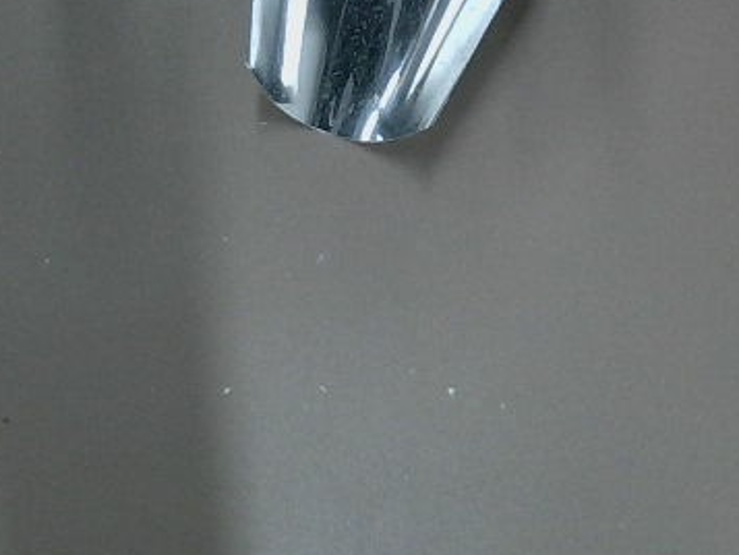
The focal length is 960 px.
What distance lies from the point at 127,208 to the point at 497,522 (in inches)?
7.01

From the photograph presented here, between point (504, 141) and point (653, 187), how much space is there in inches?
2.23

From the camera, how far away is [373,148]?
34.5cm

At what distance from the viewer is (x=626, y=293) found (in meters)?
0.35

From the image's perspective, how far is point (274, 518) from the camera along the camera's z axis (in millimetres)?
359

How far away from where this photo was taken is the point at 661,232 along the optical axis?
35.0 centimetres

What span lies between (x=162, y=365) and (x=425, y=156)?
0.12 meters

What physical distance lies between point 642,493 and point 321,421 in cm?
12.1

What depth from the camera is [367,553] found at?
361mm

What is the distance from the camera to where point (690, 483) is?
360 millimetres

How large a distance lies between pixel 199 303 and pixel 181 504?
0.245ft

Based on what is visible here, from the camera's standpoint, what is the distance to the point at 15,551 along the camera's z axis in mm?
358

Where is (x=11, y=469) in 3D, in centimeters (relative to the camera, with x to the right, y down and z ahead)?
(-13.2, 7.0, 35.5)

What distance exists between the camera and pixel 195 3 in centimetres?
33.7

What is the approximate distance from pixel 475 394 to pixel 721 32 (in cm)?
15.9

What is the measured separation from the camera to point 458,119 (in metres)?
0.34

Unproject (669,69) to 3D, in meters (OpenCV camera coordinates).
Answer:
(0.108, -0.075, 0.344)

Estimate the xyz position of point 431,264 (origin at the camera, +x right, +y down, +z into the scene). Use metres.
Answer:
(0.023, -0.005, 0.349)
